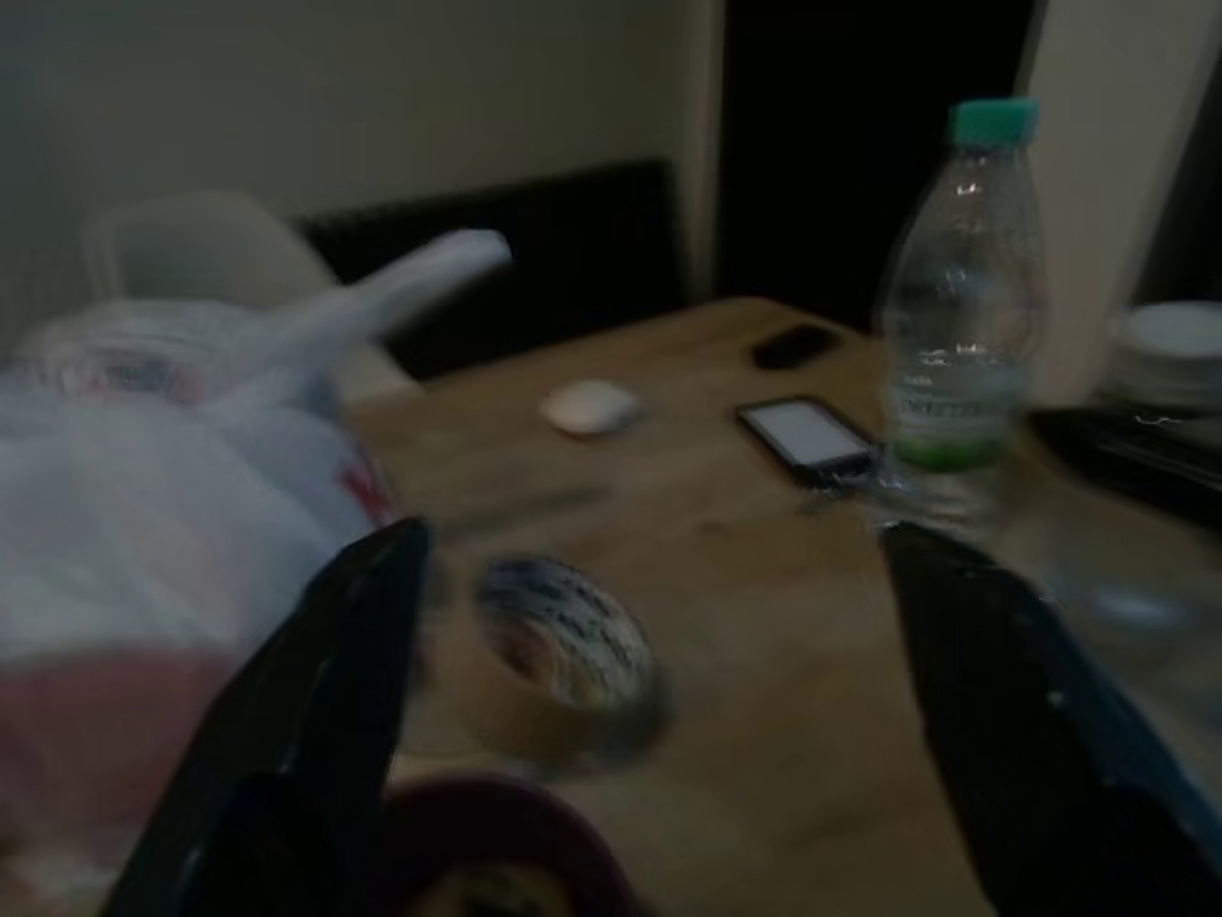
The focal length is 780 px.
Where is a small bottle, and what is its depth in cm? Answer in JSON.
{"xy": [965, 287], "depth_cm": 33.1}
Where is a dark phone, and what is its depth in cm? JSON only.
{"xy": [791, 348], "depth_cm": 62.6}
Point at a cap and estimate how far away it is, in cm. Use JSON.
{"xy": [982, 123], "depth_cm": 31.5}
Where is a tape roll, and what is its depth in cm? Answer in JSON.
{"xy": [541, 660], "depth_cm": 32.8}
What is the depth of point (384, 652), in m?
0.088
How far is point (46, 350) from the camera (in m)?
0.325
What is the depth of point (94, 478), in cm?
26.5
